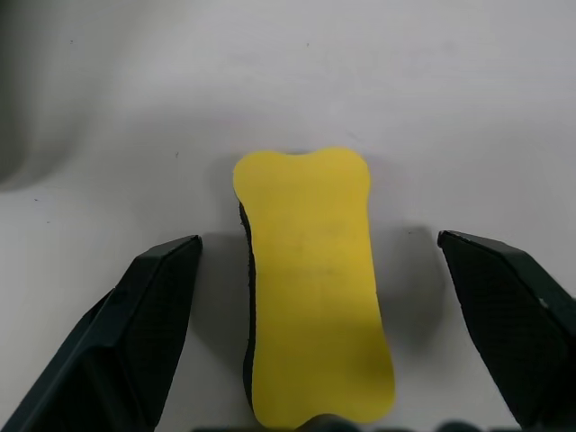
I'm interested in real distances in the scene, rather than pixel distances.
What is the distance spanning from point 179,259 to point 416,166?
80 mm

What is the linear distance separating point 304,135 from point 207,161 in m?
0.03

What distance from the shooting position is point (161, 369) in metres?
0.07

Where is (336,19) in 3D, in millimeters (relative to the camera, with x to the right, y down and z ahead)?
(20, -75, 135)

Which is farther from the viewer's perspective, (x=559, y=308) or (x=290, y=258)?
(x=290, y=258)

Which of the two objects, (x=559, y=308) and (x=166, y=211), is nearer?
(x=559, y=308)

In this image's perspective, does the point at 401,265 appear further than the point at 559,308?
Yes

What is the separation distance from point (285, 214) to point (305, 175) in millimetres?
13

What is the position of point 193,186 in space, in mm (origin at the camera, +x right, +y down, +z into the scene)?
(-28, -9, 109)

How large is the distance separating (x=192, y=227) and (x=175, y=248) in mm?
23

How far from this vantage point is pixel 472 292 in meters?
0.09

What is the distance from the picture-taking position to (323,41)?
0.13 meters

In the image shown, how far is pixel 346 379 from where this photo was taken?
8.1 centimetres

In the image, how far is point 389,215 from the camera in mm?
110

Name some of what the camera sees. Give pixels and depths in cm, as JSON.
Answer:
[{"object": "yellow eraser", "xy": [310, 287], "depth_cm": 8.7}]

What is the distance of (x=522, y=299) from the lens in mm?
68

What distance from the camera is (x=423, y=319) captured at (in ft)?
0.33

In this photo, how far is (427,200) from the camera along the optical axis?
0.368 ft
